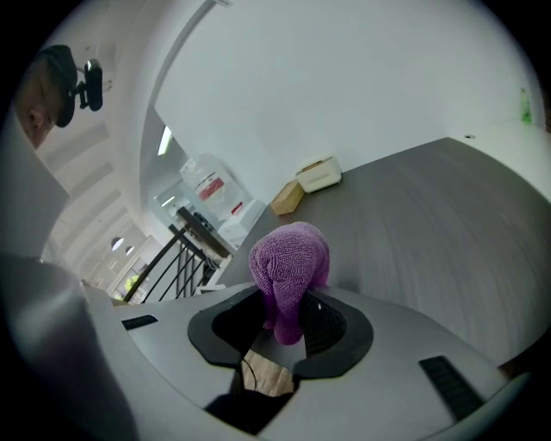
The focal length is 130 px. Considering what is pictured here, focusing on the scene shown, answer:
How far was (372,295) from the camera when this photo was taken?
19.2 centimetres

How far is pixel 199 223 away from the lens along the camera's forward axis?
1958mm

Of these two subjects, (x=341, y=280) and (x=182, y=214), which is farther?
(x=182, y=214)

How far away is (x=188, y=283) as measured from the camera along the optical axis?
6.024 feet

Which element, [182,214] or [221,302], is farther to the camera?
[182,214]

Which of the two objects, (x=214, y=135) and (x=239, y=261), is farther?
(x=214, y=135)

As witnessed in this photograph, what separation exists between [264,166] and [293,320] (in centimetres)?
81.6

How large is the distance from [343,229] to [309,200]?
30.6 centimetres

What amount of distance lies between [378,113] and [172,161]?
5057 mm

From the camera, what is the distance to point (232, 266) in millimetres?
575

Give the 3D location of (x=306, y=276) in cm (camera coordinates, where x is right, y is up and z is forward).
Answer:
(1.7, -4.0, 8.3)

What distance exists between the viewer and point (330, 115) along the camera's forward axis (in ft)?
1.629

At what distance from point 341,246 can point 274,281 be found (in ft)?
0.971

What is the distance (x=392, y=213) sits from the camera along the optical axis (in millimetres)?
292

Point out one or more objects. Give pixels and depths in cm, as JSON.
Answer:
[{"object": "purple cloth", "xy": [291, 256], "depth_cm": 8.3}]

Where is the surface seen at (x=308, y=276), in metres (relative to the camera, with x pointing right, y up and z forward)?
(0.020, -0.041, 0.084)

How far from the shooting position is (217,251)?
6.769 ft

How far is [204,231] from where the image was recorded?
1.989 metres
